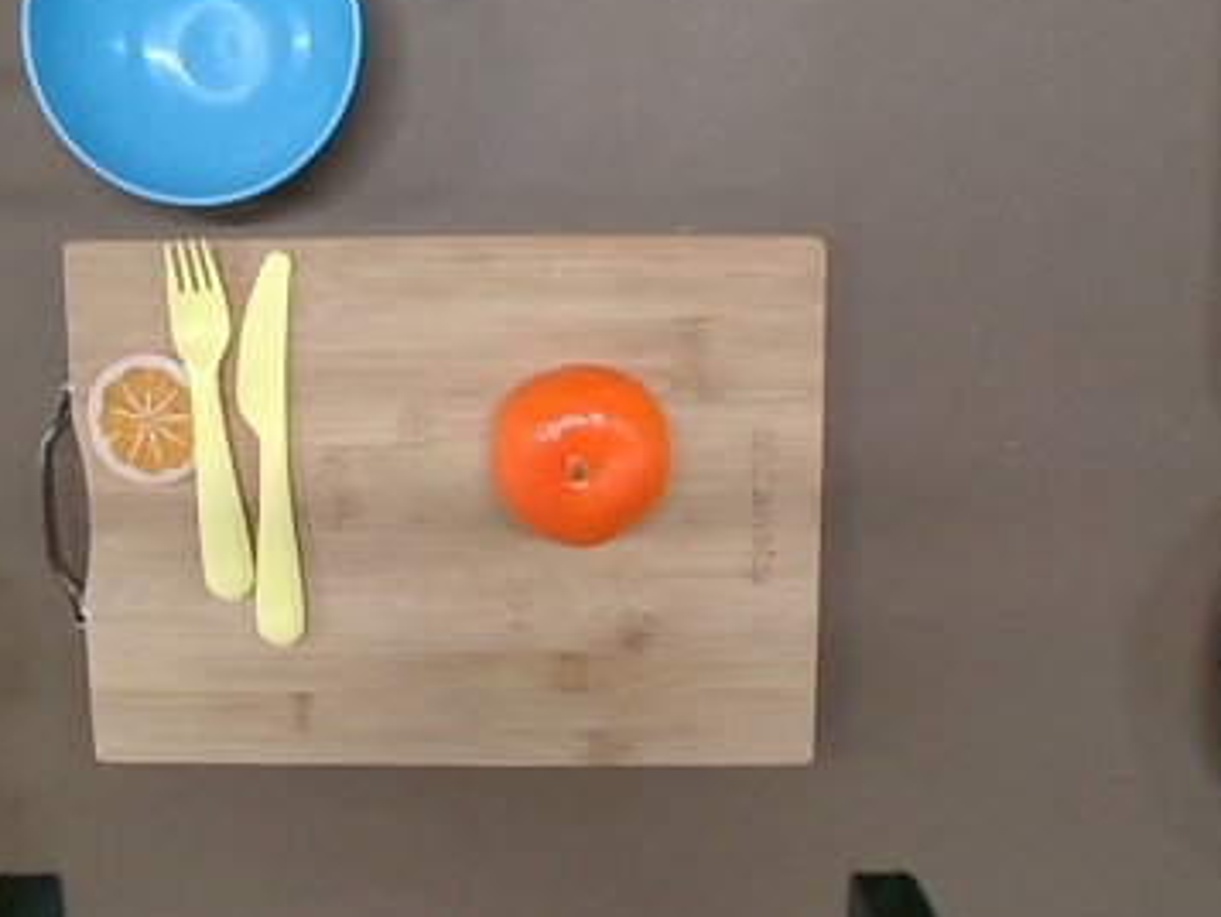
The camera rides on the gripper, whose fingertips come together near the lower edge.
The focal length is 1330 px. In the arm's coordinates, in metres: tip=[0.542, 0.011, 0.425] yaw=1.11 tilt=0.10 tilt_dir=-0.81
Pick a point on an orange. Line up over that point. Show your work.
Orange: pixel (583, 436)
Where the gripper would land: (549, 391)
Offset right in the picture ≈ 0.013 m
Offset up in the picture ≈ -0.016 m
Picture right, in the arm's axes = (cos(yaw), sin(yaw)) = (cos(1.11), sin(1.11)) = (0.445, 0.896)
Picture up, in the arm's axes = (-sin(yaw), cos(yaw)) = (-0.896, 0.445)
Move = offset right × picture right + offset up × picture up = 0.013 × (0.445, 0.896) + (-0.016) × (-0.896, 0.445) = (0.020, 0.005) m
Goal = tip + move = (0.542, 0.011) + (0.020, 0.005) = (0.562, 0.016) m
Distance to move = √(0.020² + 0.005²) = 0.021 m
Lined up to begin with (within 0.02 m)? 0.021 ≥ 0.02, so no
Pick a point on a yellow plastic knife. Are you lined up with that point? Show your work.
Yellow plastic knife: pixel (265, 343)
Where the gripper would land: (549, 391)
Offset right in the picture ≈ -0.125 m
Offset up in the picture ≈ 0.015 m
Picture right, in the arm's axes = (cos(yaw), sin(yaw)) = (cos(1.11), sin(1.11)) = (0.445, 0.896)
Picture up, in the arm's axes = (-sin(yaw), cos(yaw)) = (-0.896, 0.445)
Move = offset right × picture right + offset up × picture up = -0.125 × (0.445, 0.896) + 0.015 × (-0.896, 0.445) = (-0.069, -0.105) m
Goal = tip + move = (0.542, 0.011) + (-0.069, -0.105) = (0.473, -0.094) m
Distance to move = √((-0.069)² + (-0.105)²) = 0.126 m
Lined up (within 0.02 m)? 0.126 ≥ 0.02, so no
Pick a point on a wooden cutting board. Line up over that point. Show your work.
Wooden cutting board: pixel (470, 641)
Where the gripper would land: (549, 391)
Offset right in the picture ≈ -0.038 m
Offset up in the picture ≈ -0.121 m
Picture right, in the arm's axes = (cos(yaw), sin(yaw)) = (cos(1.11), sin(1.11)) = (0.445, 0.896)
Picture up, in the arm's axes = (-sin(yaw), cos(yaw)) = (-0.896, 0.445)
Move = offset right × picture right + offset up × picture up = -0.038 × (0.445, 0.896) + (-0.121) × (-0.896, 0.445) = (0.092, -0.088) m
Goal = tip + move = (0.542, 0.011) + (0.092, -0.088) = (0.634, -0.077) m
Distance to move = √(0.092² + (-0.088)²) = 0.127 m
Lined up to begin with (within 0.02 m)? 0.127 ≥ 0.02, so no
